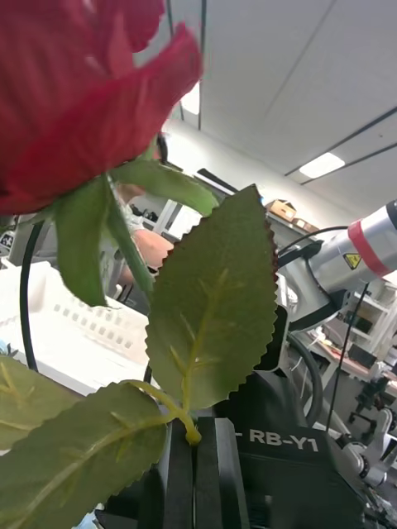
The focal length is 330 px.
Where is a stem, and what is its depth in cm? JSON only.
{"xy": [192, 434], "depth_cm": 9.1}
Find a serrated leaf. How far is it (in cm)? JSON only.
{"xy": [214, 307], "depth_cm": 8.9}
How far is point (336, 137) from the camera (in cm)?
357.5
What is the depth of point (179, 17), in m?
2.952
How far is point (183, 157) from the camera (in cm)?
533.9
